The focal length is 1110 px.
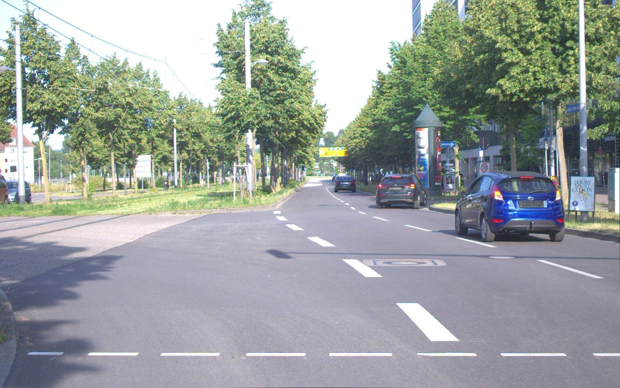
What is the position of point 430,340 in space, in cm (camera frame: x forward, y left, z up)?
(989, -109, -133)

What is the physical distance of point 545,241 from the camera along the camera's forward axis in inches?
899

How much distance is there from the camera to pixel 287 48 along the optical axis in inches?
2319

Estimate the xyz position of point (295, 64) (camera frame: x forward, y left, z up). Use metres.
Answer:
(58.15, 0.65, 6.55)

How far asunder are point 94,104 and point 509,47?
39163 mm

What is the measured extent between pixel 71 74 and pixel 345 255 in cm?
4208

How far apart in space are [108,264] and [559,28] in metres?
24.2

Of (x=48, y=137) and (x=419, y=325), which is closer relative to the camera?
(x=419, y=325)

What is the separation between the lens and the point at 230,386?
25.7 feet

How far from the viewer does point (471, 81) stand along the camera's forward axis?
48009mm

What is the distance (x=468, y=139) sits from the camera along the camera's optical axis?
68.8 metres

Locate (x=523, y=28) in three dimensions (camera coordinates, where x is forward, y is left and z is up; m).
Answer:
(36.59, -7.12, 5.30)

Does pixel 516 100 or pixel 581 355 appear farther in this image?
pixel 516 100

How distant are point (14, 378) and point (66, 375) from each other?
378 millimetres

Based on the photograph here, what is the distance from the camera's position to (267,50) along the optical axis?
57681mm

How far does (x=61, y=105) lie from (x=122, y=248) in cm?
3740

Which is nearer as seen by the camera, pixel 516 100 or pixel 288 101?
pixel 516 100

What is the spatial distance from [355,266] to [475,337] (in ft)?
22.5

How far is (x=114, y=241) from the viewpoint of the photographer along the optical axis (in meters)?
22.7

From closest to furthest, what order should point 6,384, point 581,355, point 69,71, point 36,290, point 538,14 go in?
point 6,384, point 581,355, point 36,290, point 538,14, point 69,71

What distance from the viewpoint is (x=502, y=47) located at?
125 ft

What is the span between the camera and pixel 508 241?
22.1 metres

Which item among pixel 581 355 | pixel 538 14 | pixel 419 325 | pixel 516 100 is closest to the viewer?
pixel 581 355
